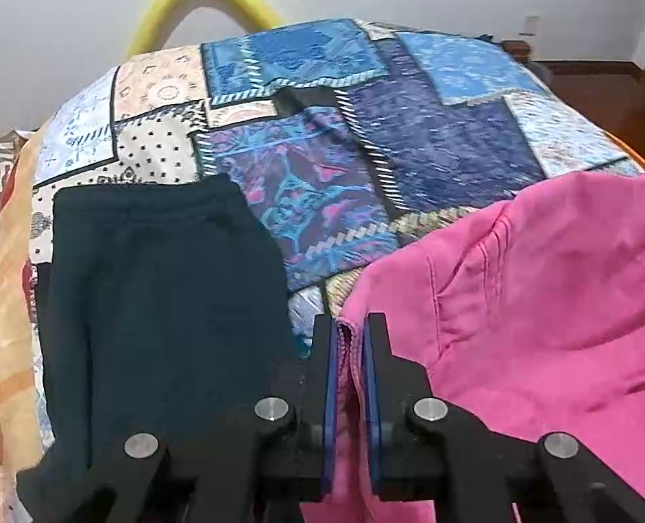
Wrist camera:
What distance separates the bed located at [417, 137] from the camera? 49.7 centimetres
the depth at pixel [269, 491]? 7.1 centimetres
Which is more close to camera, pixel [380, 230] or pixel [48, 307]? pixel [48, 307]
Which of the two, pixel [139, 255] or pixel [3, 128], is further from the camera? pixel [3, 128]
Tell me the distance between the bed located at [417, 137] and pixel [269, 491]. 48.6 centimetres
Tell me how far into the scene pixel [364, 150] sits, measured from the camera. 48.4 centimetres
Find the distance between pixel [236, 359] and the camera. 29.0 centimetres
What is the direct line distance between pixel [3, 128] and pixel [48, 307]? 134.6 centimetres
